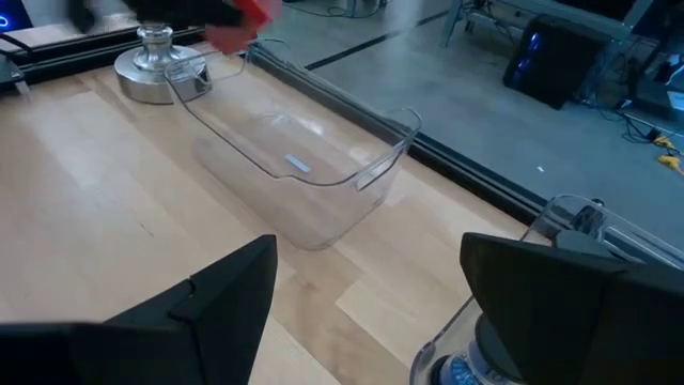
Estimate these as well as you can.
what depth is the surface at 553,286 at
Options: 0.041 m | 0.068 m
Answer: 0.068 m
Which one is closer up, the surface at 279,29 or the surface at 621,133?
Options: the surface at 621,133 | the surface at 279,29
Answer: the surface at 621,133
The surface at 539,308 or the surface at 375,347: which one is farther away from the camera?
Options: the surface at 375,347 | the surface at 539,308
Answer: the surface at 375,347
